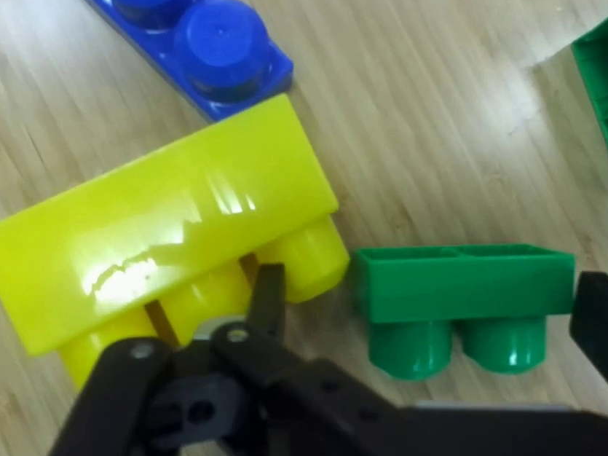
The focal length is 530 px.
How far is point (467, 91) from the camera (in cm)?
19.5
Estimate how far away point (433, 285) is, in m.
0.15
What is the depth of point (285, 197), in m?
0.15
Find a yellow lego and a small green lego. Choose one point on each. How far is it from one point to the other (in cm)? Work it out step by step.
Yellow lego: at (162, 226), depth ≈ 15.0 cm
Small green lego: at (464, 285), depth ≈ 15.7 cm
Offset across the image ≈ 8.8 cm
Depth offset = 15.7 − 15.0 = 0.7 cm
Distance = √(offset across the image² + depth offset²) = √(8.8² + 0.7²) = 8.8 cm
